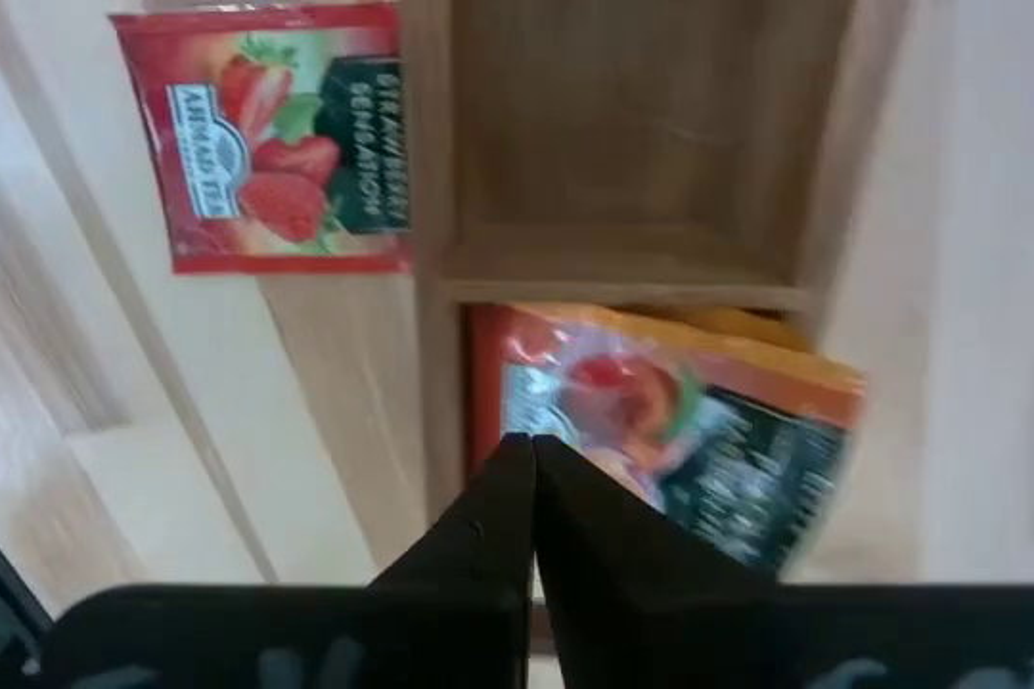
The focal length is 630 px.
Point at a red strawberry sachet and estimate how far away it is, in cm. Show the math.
Pixel: (270, 133)
Edges: (150, 144), (405, 136)
Apparent span = √((405 - 150)² + (144 - 136)²) = 255 px
Physical span ≈ 6.4 cm
Distance from the camera = focal length · physical span / apparent span = 630 · 6.4 / 255 = 15.8 cm
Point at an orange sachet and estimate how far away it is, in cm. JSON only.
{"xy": [680, 431], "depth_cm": 12.3}
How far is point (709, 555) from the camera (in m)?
0.065
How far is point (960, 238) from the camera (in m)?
0.151
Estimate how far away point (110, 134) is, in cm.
15.7
